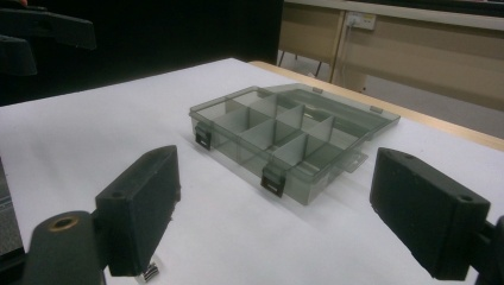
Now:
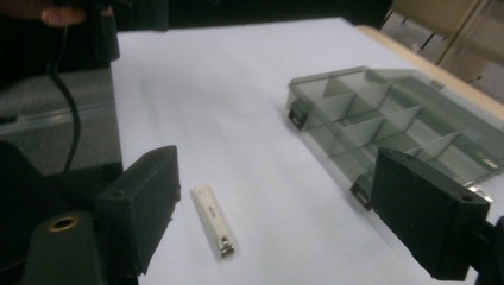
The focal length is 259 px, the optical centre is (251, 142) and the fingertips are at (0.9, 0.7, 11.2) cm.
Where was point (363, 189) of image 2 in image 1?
[270, 180]
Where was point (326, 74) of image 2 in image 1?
[221, 98]
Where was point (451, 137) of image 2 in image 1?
[329, 121]
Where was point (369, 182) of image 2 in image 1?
[274, 172]
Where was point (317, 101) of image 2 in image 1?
[216, 119]
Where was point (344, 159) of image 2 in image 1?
[252, 163]
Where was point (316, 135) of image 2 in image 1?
[225, 150]
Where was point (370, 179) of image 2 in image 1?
[275, 170]
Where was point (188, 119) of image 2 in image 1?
[94, 167]
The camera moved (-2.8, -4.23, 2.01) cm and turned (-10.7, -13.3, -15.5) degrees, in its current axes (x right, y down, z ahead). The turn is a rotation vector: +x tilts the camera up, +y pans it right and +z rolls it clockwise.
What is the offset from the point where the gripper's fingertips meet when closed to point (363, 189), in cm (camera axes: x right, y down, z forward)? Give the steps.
In image 1: (270, 180)
Lens distortion: small
Without the rotation = (270, 180) rotated by (10.7, 13.3, 15.5) degrees = (327, 144)
Parallax in y = 144 - 189 = -45 px
Pixels from centre = 144 - 142 = 2 px
Depth = (focal length * move down - pixels from centre * move ahead) / parallax = (259 * (-4.23) - 2 * 2.01) / (-45) = (-1095.57 - 4.02) / (-45) = -1099.59 / (-45) = 24.4 cm
Right of the camera = (x - centre x) * depth / focal length = (363 - 251) * 24.4 / 259 = 10.6 cm
Down from the camera = (y - centre y) * depth / focal length = (189 - 142) * 24.4 / 259 = 4.4 cm
Offset = (right, down, depth) - fingertips = (10.6, 4.4, 24.4) - (0.9, 0.7, 11.2) = (9.7, 3.7, 13.2) cm
Between the fingers? no
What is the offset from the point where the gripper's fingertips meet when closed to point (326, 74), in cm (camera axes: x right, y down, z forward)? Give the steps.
In image 1: (221, 98)
Lens distortion: small
Without the rotation = (221, 98) rotated by (10.7, 13.3, 15.5) degrees = (301, 47)
Parallax in y = 47 - 74 = -27 px
Pixels from centre = 47 - 142 = -95 px
Depth = (focal length * move down - pixels from centre * move ahead) / parallax = (259 * (-4.23) - (-95) * 2.01) / (-27) = (-1095.57 - (-190.95)) / (-27) = -904.62 / (-27) = 33.5 cm
Right of the camera = (x - centre x) * depth / focal length = (326 - 251) * 33.5 / 259 = 9.7 cm
Down from the camera = (y - centre y) * depth / focal length = (74 - 142) * 33.5 / 259 = -8.8 cm
Offset = (right, down, depth) - fingertips = (9.7, -8.8, 33.5) - (0.9, 0.7, 11.2) = (8.8, -9.5, 22.3) cm
Between the fingers? no
